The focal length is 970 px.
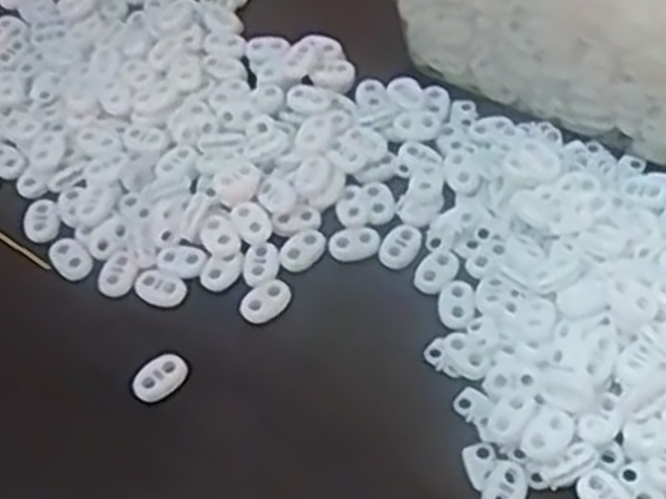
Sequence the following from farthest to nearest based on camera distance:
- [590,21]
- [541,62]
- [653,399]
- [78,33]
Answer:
[78,33], [541,62], [590,21], [653,399]

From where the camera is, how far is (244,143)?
0.45 meters

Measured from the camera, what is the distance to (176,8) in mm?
523

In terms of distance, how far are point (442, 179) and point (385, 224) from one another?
0.03 m

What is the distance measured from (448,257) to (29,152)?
20.8 centimetres

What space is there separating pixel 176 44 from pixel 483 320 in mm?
217

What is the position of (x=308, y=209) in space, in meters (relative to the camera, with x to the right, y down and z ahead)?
(-0.011, -0.018, 0.436)

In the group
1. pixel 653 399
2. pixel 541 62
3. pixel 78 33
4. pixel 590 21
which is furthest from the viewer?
pixel 78 33

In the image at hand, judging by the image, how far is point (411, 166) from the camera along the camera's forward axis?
0.45m

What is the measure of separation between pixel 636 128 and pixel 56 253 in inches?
10.41

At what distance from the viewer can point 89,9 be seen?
53.2cm

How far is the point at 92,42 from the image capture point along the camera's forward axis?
0.51 metres

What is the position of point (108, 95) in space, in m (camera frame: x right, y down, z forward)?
(-0.107, -0.074, 0.474)

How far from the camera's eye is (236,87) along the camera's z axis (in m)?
0.48

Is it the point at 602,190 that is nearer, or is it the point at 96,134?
the point at 602,190

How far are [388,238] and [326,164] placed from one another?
0.05 meters

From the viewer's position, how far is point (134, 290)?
1.391ft

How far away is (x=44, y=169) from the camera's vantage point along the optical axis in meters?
0.47

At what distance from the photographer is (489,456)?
361 mm

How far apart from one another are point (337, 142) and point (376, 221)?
46 mm

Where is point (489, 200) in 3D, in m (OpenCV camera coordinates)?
(0.069, -0.022, 0.427)

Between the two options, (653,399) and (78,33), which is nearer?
(653,399)

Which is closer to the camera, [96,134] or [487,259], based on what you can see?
[487,259]
